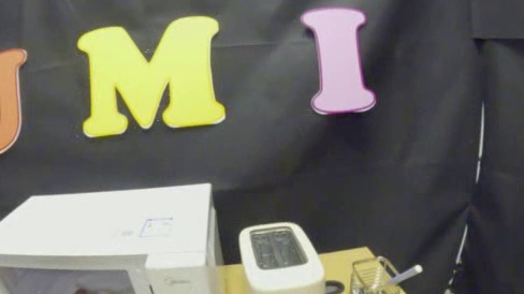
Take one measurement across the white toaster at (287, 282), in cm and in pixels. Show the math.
True span: about 12.5 cm
Opposite edges: (247, 290), (324, 276)
Span in pixels = sqrt((324 - 247)^2 + (290 - 276)^2) = 78 px
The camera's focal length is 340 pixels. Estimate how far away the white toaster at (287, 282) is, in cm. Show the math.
Distance = focal length * true span / span in pixels = 340 * 12.5 / 78 = 54.5 cm
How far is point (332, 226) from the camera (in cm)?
96.7
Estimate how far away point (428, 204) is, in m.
0.98
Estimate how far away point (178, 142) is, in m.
0.85
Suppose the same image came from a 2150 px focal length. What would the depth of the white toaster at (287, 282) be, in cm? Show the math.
Distance = focal length * true span / span in pixels = 2150 * 12.5 / 78 = 344.6 cm
